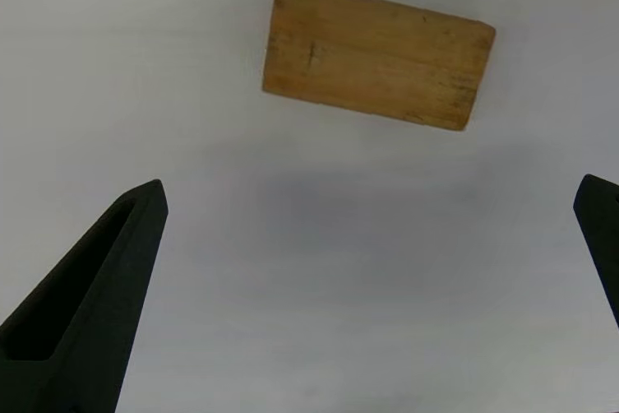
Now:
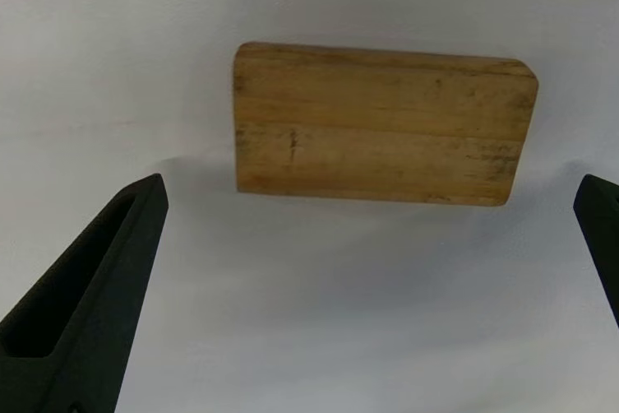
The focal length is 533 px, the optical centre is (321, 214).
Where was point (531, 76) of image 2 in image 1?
[491, 27]
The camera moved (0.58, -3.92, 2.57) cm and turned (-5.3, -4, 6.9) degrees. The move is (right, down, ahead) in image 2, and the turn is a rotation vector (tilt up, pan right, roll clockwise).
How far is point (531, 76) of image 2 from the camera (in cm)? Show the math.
Match in image 1: (491, 27)
Lens distortion: small
Without the rotation = (491, 27) rotated by (5.3, 4, -6.9) degrees = (512, -59)
Parallax in y = -59 - 76 = -135 px
Pixels from centre = -59 - 214 = -273 px
Depth = (focal length * move down - pixels from centre * move ahead) / parallax = (533 * (-3.92) - (-273) * 2.57) / (-135) = (-2089.36 - (-701.61)) / (-135) = -1387.75 / (-135) = 10.3 cm
